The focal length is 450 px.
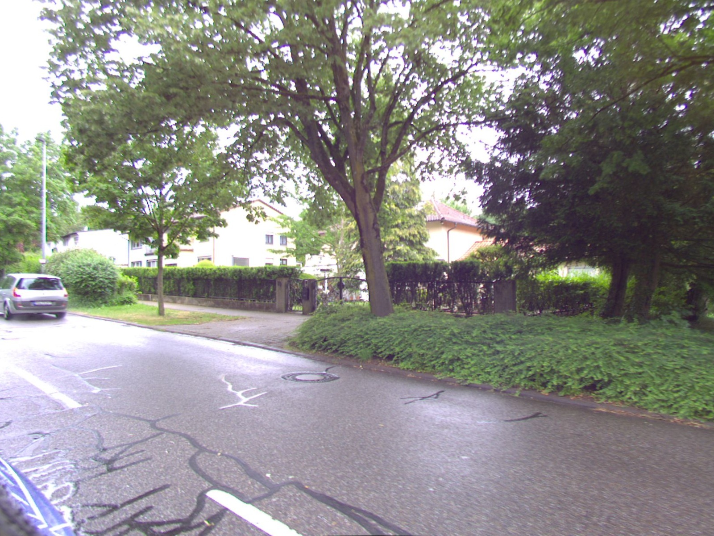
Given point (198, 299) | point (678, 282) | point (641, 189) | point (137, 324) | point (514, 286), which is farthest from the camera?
point (198, 299)

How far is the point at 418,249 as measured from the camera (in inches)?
821

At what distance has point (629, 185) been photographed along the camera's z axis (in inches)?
356

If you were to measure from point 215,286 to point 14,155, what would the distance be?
26.2 meters

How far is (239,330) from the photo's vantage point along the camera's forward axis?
1338cm

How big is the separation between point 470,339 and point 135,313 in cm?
1635

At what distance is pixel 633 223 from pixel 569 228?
1383 mm

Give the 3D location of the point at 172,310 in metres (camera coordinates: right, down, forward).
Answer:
(-8.47, 1.90, 20.85)

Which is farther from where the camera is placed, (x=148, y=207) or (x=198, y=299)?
(x=198, y=299)

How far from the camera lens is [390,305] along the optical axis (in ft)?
32.5

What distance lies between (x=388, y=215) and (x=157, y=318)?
1046 cm

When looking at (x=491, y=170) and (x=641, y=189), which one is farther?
(x=491, y=170)

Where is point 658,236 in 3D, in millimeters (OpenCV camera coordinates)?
(7040, -715, 10078)

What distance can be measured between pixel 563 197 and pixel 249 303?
1383 centimetres

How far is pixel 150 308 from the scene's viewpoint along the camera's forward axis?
21220mm

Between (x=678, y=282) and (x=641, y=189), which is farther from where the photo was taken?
(x=678, y=282)

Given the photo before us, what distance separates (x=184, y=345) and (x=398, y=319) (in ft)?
16.8

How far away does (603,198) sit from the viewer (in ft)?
34.4

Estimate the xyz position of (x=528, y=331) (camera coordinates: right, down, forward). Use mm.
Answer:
(3017, 1078, 7725)

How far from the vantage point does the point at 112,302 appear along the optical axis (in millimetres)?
21554

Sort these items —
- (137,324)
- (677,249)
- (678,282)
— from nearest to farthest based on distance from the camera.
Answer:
(677,249), (137,324), (678,282)

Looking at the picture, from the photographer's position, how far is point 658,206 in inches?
356

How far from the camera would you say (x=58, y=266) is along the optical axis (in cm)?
2341
